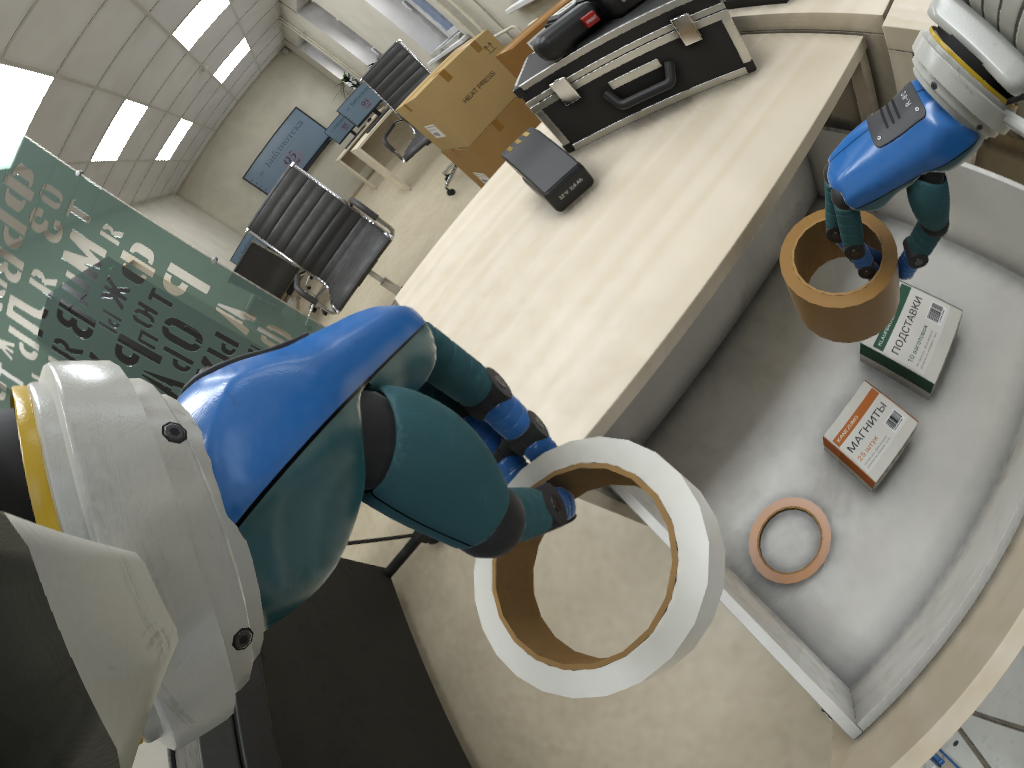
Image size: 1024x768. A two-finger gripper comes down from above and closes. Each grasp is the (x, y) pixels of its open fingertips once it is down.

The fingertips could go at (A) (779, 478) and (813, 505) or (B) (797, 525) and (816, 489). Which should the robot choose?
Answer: B

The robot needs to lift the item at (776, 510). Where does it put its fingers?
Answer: [[804, 527], [830, 504]]

